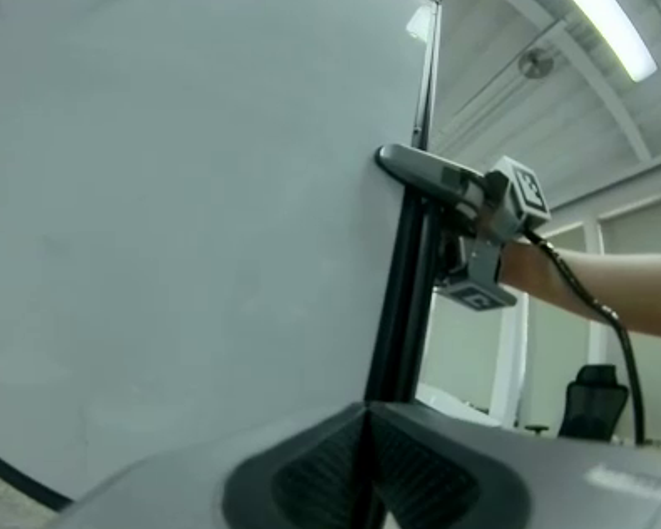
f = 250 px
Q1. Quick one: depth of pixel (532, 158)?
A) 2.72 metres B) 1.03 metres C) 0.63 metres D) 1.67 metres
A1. D

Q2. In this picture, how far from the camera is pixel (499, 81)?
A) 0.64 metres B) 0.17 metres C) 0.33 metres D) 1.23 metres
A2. D

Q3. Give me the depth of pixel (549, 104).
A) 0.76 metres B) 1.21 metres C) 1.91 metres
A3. B

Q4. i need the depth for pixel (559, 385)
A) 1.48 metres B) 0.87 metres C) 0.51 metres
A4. A

